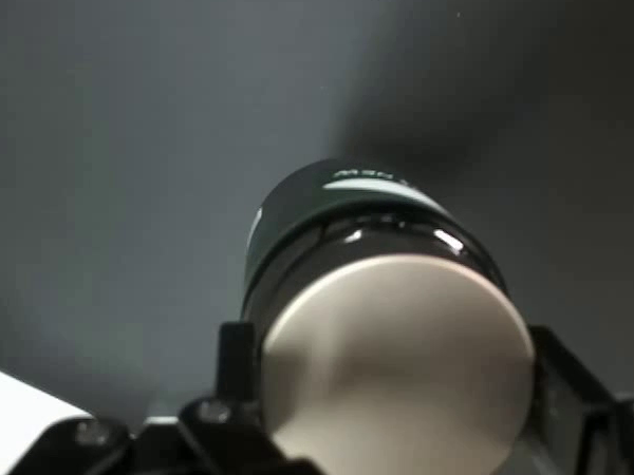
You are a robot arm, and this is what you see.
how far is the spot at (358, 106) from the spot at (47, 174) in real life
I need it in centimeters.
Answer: Approx. 15.5cm.
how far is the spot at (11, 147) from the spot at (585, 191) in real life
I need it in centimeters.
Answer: Approx. 26.7cm.
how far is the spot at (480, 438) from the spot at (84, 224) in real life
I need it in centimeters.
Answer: Approx. 27.3cm.
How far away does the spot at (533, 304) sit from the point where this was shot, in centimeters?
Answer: Approx. 36.1cm.
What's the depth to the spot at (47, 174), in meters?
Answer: Approx. 0.374m.
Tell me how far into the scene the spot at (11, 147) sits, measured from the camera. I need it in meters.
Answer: Approx. 0.373m.
